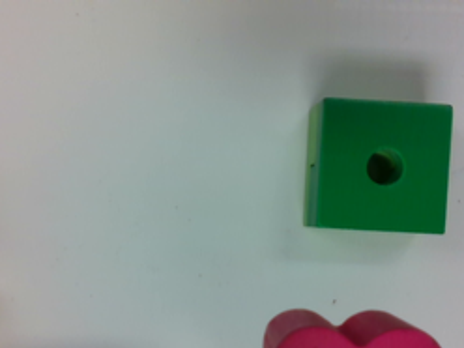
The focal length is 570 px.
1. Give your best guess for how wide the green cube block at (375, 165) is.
6.3 centimetres
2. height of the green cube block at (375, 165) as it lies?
2.9 centimetres
